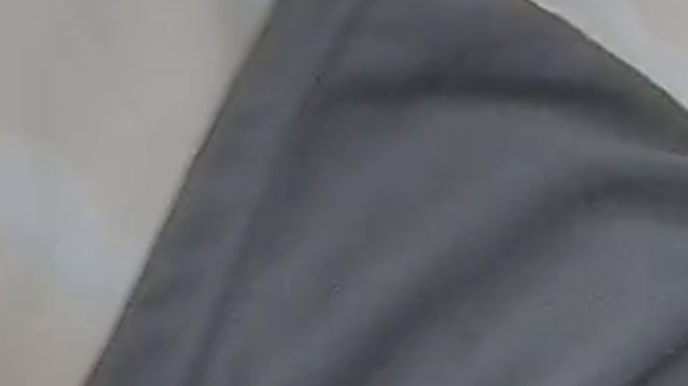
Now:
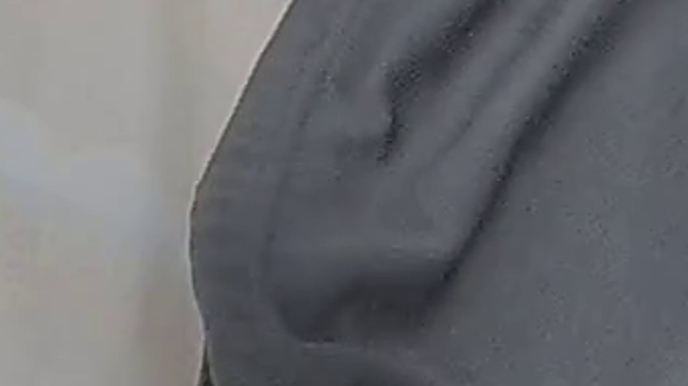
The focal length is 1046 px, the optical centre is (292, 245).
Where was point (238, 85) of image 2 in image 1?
out of view
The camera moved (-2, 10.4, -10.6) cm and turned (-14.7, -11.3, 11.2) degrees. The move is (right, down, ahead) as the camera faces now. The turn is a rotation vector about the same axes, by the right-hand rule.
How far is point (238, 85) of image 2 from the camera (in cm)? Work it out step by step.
Match in image 1: out of view, so can't triangulate
Estimated depth ~ 24.5 cm
